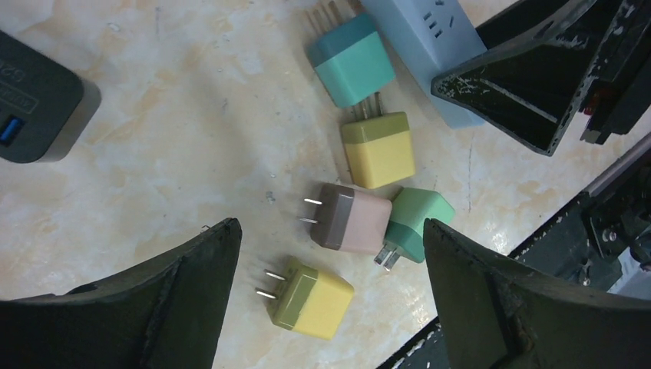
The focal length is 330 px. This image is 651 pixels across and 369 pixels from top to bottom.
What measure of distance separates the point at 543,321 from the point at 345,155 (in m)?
0.18

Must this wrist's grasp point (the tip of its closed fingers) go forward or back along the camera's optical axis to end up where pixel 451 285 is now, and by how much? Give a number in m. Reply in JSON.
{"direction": "back", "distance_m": 0.034}

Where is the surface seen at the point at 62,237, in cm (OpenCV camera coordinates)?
(-14.7, 2.9, 17.9)

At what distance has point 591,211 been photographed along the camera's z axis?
1.091 feet

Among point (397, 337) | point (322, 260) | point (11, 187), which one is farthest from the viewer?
point (397, 337)

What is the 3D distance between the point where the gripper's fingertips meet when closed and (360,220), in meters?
0.07

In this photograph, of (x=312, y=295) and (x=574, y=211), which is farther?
(x=574, y=211)

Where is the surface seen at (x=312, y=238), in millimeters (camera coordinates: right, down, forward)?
(-12, 37, 226)

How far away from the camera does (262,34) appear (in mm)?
207

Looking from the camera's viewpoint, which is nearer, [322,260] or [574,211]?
[322,260]

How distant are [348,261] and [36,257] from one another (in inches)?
7.32

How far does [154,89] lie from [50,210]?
0.279ft

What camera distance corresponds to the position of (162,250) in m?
0.20

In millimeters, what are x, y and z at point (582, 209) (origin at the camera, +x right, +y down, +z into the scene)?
(258, 26, 337)

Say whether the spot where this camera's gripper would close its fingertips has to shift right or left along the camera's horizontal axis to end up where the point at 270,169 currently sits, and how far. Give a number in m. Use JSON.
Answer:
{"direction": "left", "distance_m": 0.040}

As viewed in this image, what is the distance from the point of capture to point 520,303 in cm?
7.4

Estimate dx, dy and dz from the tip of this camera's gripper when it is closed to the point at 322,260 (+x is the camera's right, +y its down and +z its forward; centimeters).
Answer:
(-0.6, 3.5, 8.8)

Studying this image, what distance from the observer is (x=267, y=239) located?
0.726ft

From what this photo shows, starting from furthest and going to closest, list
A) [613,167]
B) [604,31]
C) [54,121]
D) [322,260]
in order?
[613,167] > [322,260] > [54,121] > [604,31]

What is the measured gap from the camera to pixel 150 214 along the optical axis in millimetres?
194

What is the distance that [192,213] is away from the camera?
0.664ft

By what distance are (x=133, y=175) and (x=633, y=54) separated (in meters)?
0.25

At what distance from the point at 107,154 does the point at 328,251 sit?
15.0cm

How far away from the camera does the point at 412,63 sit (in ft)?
0.70

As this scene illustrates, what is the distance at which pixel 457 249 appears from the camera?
4.34 inches

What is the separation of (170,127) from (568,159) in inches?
14.00

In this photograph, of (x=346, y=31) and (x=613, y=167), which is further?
(x=613, y=167)
